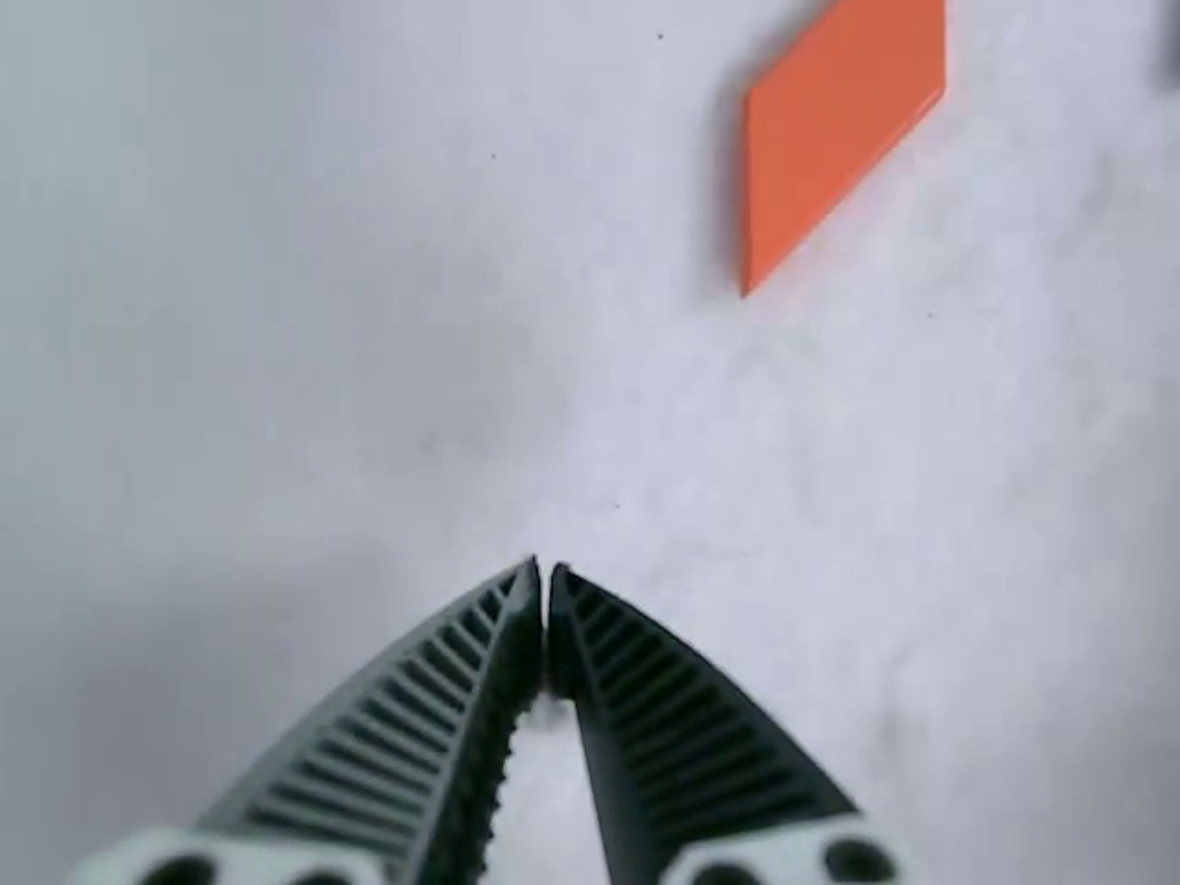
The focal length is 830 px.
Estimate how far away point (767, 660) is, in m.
0.155
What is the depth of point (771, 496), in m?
0.155
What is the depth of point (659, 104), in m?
0.154
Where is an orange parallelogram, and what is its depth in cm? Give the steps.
Position in the image: (841, 135)
Endpoints: (761, 67), (869, 171)
Apparent size = sqrt((869 - 761)^2 + (171 - 67)^2) = 150 px
Real size ≈ 2.6 cm
Distance = focal length * real size / apparent size = 830 * 2.6 / 150 = 14.4 cm
